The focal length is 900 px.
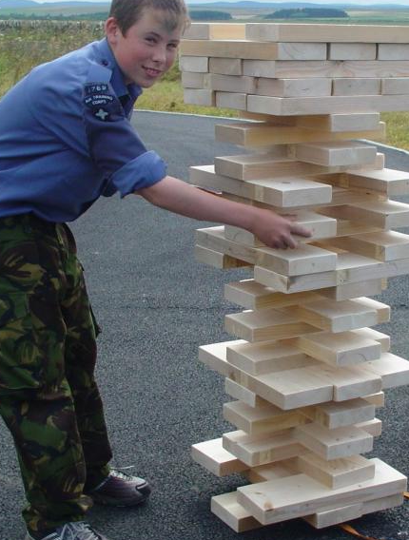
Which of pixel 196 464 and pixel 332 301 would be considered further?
pixel 196 464

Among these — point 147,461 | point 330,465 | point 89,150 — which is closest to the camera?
point 89,150

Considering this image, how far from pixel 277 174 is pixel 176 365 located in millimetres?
2259

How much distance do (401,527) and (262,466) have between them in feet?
1.94

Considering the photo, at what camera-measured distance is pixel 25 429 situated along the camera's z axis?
3.18 metres

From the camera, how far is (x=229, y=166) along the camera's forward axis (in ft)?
10.8

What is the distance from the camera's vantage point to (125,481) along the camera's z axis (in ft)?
12.4

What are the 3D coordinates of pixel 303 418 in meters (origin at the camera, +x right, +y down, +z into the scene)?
(0.39, 0.58, 3.56)

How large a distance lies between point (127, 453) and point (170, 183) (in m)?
1.74

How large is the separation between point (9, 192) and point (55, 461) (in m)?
0.97

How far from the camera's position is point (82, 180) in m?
3.03

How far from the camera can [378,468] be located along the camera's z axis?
3.67m

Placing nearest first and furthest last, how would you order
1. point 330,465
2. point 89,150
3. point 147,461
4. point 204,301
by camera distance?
point 89,150 → point 330,465 → point 147,461 → point 204,301

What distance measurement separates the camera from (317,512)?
3.44 metres

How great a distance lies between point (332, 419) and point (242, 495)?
0.45 metres

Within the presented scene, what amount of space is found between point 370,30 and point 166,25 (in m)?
0.76

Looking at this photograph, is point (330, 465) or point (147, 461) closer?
point (330, 465)

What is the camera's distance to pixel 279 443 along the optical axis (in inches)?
141

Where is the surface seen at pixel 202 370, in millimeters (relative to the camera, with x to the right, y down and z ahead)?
(-14, 579, 5240)

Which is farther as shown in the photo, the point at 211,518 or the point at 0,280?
the point at 211,518

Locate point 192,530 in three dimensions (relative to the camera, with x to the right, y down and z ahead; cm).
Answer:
(-5, 102, 357)

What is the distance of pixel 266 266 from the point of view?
3.21 metres

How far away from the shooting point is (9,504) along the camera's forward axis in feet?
12.5
